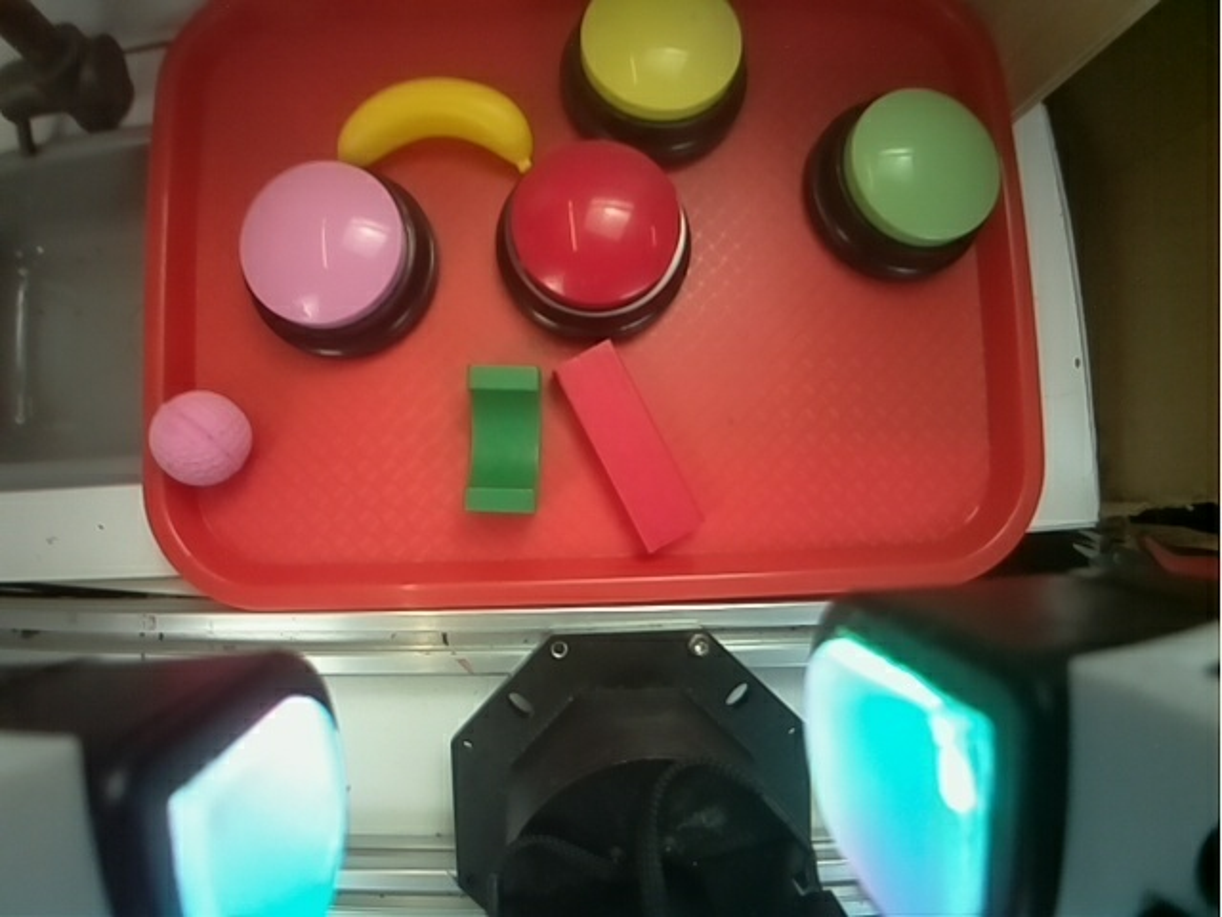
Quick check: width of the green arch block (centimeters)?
Around 3.0 cm
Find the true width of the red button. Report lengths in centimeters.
Around 7.5 cm
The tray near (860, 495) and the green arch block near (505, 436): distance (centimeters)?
Around 16.5 cm
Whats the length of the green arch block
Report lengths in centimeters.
Around 6.0 cm
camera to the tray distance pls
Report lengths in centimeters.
Around 29.0 cm
